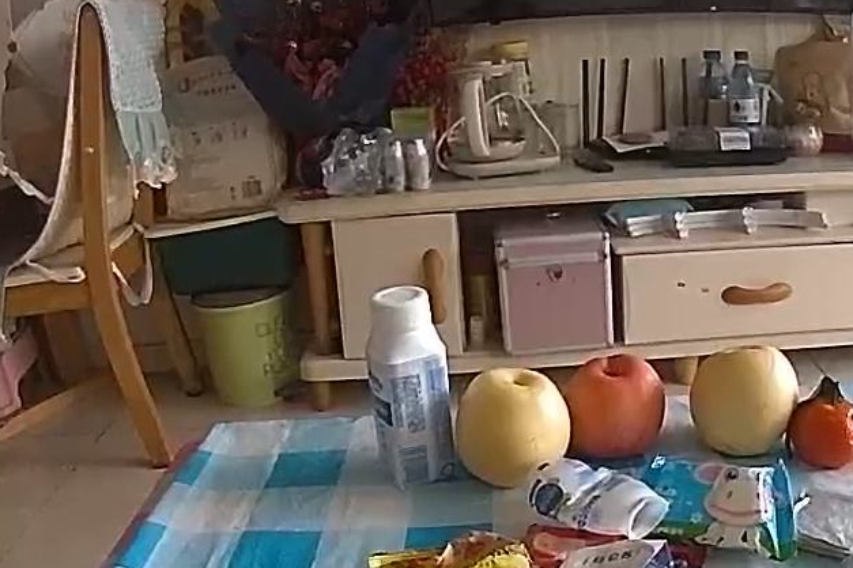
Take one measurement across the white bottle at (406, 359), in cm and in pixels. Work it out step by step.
Actual span ~ 14.0 cm
Edges: (398, 288), (422, 483)
Apparent span = sqrt((422 - 398)**2 + (483 - 288)**2) = 196 px
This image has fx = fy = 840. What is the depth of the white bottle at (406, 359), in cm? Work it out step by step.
Depth = focal length * actual span / apparent span = 840 * 14.0 / 196 = 60.0 cm
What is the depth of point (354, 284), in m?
1.649
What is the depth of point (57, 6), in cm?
156.2
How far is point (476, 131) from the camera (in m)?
1.546
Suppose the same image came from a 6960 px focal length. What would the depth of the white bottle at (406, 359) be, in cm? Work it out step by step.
Depth = focal length * actual span / apparent span = 6960 * 14.0 / 196 = 497.1 cm
